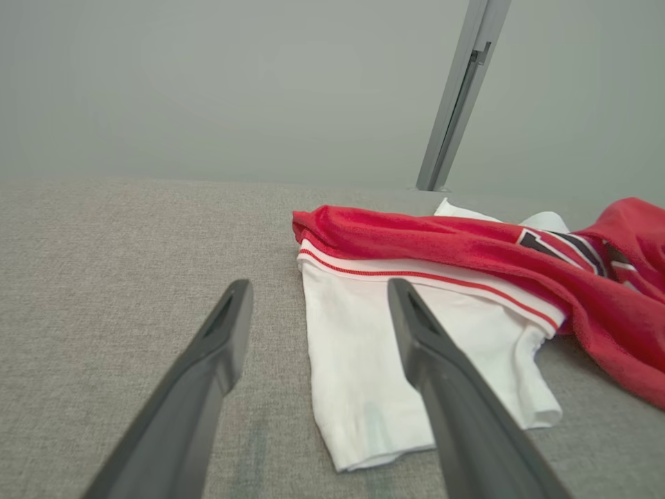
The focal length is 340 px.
Let me know whether the point at [539, 355] is farther from the camera than 10 cm. Answer yes or no.
yes
Let me know the depth of the point at [114, 74]. Give it in cm. Round it.
50 cm
distance from camera to the point at [111, 293]? Give it in cm. Round it.
20 cm
Find the distance between the point at [5, 63] and the camera. Give it in cm. Round it.
47 cm
Could you work out the distance between the point at [420, 418] and the point at [118, 195]? Give it in cm. Round it.
30 cm
